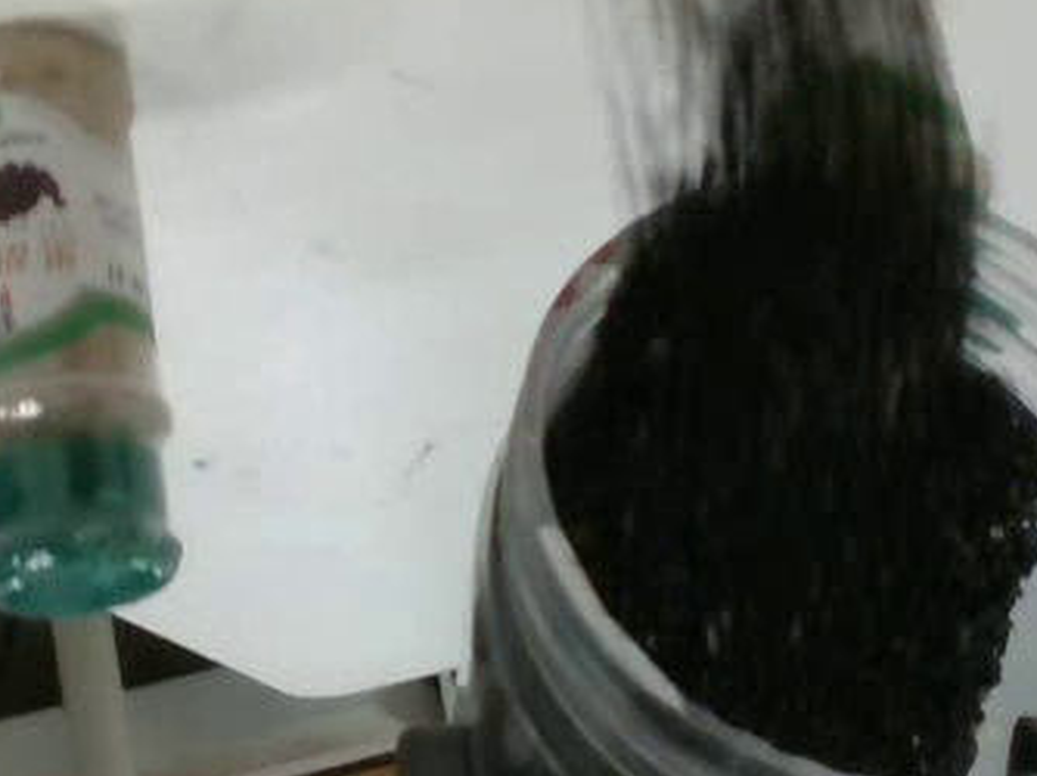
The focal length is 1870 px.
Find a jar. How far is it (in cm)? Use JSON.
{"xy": [63, 429], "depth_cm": 32.7}
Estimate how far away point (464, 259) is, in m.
0.47
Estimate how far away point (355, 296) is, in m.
0.47
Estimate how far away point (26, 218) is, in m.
0.34
